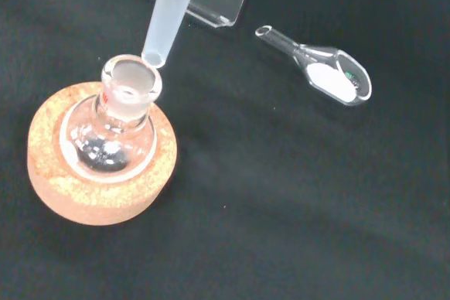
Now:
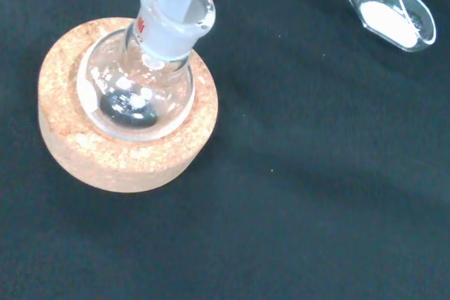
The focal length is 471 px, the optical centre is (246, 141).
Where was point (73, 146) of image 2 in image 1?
[54, 187]
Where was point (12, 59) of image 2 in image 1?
[7, 114]
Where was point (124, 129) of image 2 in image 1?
[96, 173]
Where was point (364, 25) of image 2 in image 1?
[310, 83]
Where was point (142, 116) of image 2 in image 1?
[113, 162]
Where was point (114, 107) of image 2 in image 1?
[89, 154]
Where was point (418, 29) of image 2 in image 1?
[356, 87]
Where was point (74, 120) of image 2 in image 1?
[56, 166]
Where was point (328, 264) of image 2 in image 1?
[270, 286]
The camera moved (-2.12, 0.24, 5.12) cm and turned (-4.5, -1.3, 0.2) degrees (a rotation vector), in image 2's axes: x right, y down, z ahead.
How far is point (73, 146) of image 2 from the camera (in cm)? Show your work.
Match in image 1: (54, 187)
Lens distortion: small
Without the rotation = (54, 187) rotated by (4.5, 1.3, -0.2) degrees = (67, 150)
Parallax in x = 67 − 73 = -6 px, too small to triangulate
Depth ≈ 19.2 cm
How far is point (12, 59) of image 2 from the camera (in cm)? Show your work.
Match in image 1: (7, 114)
Lens distortion: small
Without the rotation = (7, 114) rotated by (4.5, 1.3, -0.2) degrees = (18, 78)
Parallax in y = 78 − 59 = 19 px
Pixels from centre = 78 − 141 = -63 px
Depth = (focal length × move down − pixels from centre × move ahead) ÷ parallax = (471 × 0.24 − (-63) × 5.12) ÷ 19 = (113.04 − (-322.56)) ÷ 19 = 435.6 ÷ 19 = 22.9 cm
